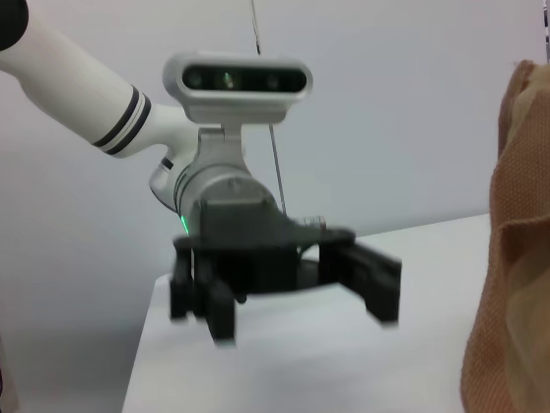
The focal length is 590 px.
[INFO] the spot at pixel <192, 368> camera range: 0.509 metres
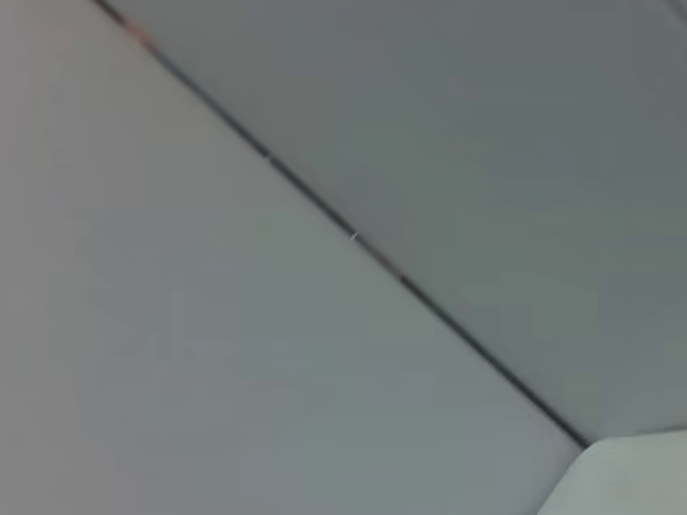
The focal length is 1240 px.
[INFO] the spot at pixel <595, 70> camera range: 0.567 metres
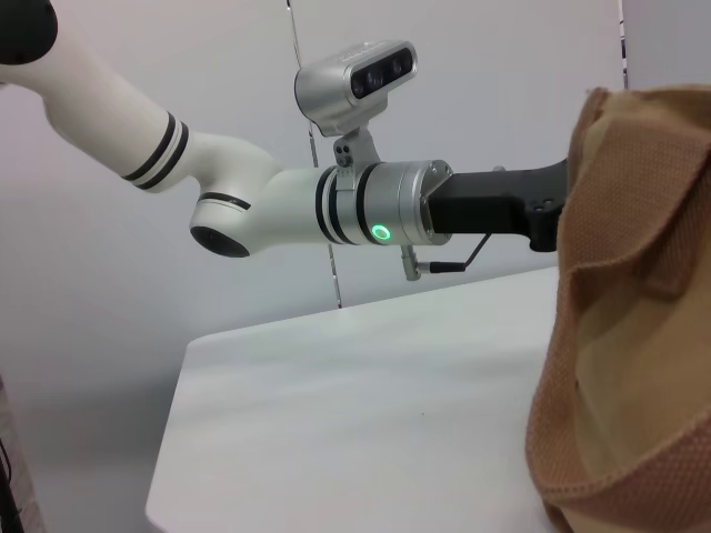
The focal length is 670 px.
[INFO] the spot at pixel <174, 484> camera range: 0.453 metres
